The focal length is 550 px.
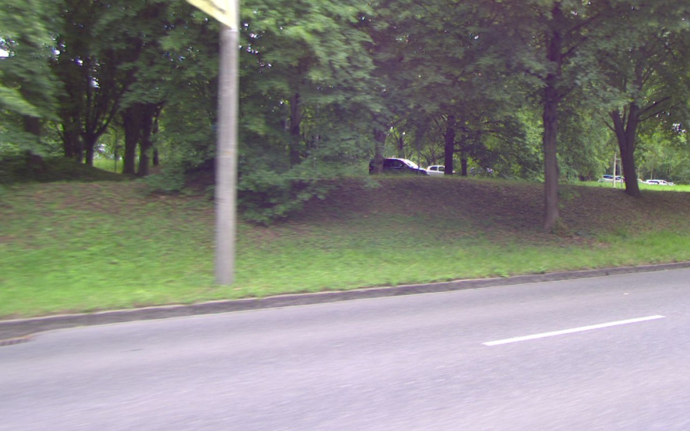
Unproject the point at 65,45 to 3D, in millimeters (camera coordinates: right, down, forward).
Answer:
(-8760, -5150, 17625)

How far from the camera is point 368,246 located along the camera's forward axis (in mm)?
11564

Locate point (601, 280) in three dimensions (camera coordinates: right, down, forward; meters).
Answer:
(4.69, 1.14, 9.81)

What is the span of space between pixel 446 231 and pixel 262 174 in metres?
4.94

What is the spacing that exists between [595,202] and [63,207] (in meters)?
16.8

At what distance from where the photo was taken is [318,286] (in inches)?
333

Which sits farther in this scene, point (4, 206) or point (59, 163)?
point (59, 163)

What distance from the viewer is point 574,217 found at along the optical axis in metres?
17.3

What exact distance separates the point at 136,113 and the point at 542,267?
58.3ft

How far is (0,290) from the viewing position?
773 centimetres

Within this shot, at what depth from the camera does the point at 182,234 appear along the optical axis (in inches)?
453

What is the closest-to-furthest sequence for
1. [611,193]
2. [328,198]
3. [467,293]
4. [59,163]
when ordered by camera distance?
[467,293]
[328,198]
[59,163]
[611,193]

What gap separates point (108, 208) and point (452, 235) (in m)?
7.99

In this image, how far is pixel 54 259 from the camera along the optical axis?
378 inches

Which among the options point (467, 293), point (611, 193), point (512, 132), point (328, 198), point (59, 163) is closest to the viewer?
point (467, 293)

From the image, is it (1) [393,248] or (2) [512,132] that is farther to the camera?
(2) [512,132]

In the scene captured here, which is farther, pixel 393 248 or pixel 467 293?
pixel 393 248

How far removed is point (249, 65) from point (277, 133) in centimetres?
220

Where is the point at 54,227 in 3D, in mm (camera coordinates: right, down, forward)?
(-5510, 201, 10859)

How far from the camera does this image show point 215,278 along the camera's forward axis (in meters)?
8.42

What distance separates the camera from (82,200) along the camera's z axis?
40.2 ft

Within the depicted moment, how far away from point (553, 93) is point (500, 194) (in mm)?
4233

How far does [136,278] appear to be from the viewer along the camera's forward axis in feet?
29.0
